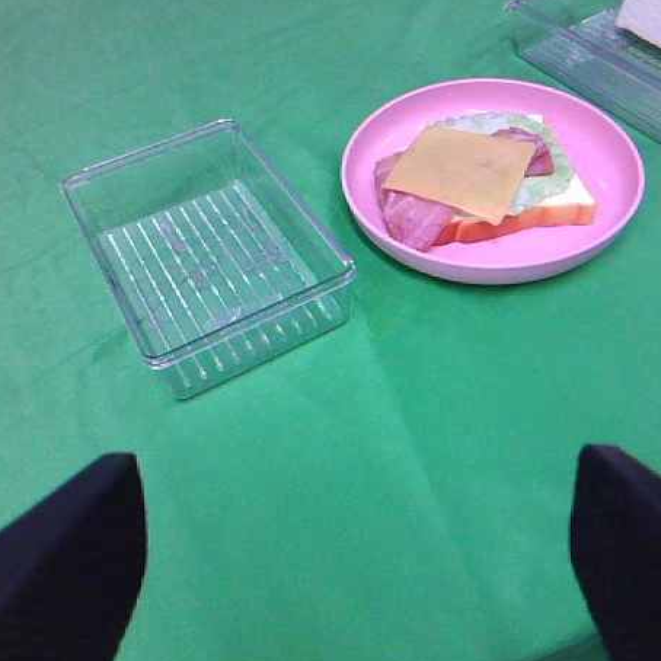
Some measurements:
**Question:** What's the actual width across the open-faced sandwich located at (485, 175)?
A: 44 millimetres
B: 139 millimetres
C: 79 millimetres
**Answer:** B

**Question:** I want to know how far the open-faced sandwich located at (485, 175) is from the camera.
A: 715 millimetres
B: 503 millimetres
C: 354 millimetres
D: 1016 millimetres
**Answer:** B

